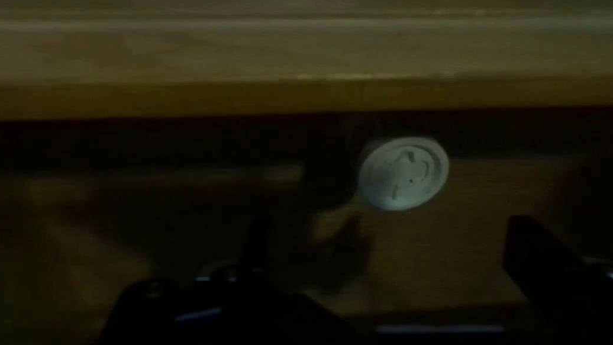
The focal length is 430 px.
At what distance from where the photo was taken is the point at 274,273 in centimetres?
36.2

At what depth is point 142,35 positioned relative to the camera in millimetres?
115

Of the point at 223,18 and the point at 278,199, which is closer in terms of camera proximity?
the point at 223,18

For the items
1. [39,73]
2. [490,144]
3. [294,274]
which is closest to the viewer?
[39,73]

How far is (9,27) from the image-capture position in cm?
11.3

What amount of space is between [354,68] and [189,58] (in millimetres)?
42

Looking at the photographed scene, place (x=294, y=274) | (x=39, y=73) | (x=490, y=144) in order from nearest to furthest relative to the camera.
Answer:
1. (x=39, y=73)
2. (x=490, y=144)
3. (x=294, y=274)

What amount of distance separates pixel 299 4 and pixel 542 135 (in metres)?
0.24

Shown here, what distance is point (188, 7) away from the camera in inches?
4.93

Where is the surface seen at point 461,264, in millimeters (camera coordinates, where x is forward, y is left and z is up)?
(372, -133, -79)

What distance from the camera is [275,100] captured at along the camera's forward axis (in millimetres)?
111

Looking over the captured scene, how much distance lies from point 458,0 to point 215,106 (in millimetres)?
86

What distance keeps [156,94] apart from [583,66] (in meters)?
0.12

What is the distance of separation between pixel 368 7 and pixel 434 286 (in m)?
0.31

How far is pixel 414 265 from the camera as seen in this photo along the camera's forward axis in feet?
1.21

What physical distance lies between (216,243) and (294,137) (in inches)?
4.34

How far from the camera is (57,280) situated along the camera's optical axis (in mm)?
338

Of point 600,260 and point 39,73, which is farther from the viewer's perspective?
point 600,260

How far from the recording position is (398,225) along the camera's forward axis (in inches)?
13.53

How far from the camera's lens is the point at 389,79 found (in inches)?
4.43

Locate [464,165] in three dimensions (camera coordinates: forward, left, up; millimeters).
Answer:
(316, -115, 5)

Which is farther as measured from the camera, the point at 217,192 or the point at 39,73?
the point at 217,192

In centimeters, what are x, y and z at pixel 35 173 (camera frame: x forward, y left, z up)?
(29.6, 18.4, 0.0)
